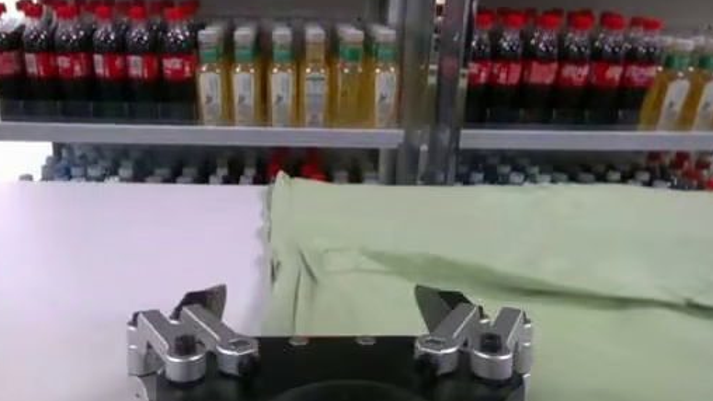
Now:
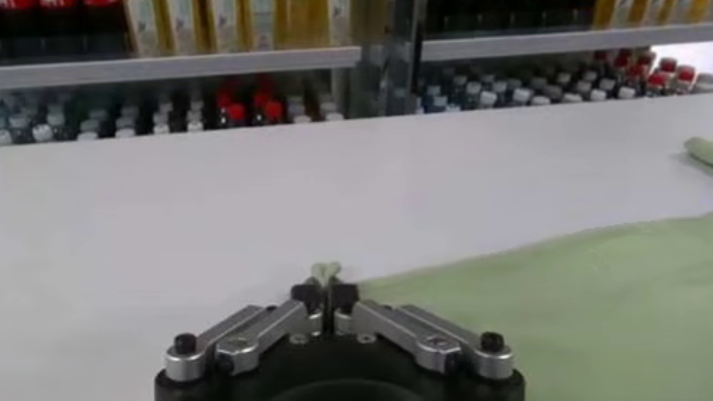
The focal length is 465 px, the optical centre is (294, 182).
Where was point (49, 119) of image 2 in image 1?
[120, 172]
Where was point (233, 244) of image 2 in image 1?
[240, 267]
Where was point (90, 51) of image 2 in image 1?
[163, 116]
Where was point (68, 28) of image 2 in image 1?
[148, 96]
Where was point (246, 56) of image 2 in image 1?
[297, 131]
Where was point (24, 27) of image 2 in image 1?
[113, 93]
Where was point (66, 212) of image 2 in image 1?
[116, 230]
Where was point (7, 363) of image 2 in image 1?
[52, 325]
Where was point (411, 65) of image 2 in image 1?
[452, 150]
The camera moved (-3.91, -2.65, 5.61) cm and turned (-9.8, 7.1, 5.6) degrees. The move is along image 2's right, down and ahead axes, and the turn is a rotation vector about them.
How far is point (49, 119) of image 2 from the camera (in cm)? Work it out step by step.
Same point in image 1: (120, 172)
Lens distortion: small
With the camera's turn undone = (120, 172) rotated by (9.8, -7.1, -5.6) degrees = (43, 110)
Disparity in y = 110 − 119 = -9 px, too small to triangulate
Depth ≈ 97.5 cm
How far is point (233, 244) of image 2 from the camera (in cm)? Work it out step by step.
Same point in image 1: (240, 267)
Lens distortion: small
With the camera's turn undone = (240, 267) rotated by (9.8, -7.1, -5.6) degrees = (187, 195)
Disparity in y = 195 − 244 = -49 px
Pixels from centre = 195 − 182 = 13 px
Depth = (focal length × move down − pixels from centre × move ahead) ÷ disparity = (465 × (-2.65) − 13 × 5.61) ÷ (-49) = (-1232.25 − 72.93) ÷ (-49) = -1305.18 ÷ (-49) = 26.6 cm
